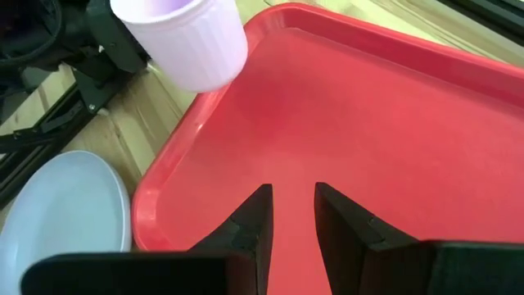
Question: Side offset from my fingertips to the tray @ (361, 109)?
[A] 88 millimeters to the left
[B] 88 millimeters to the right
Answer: B

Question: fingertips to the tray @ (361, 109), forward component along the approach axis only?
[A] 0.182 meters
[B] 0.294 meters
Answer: A

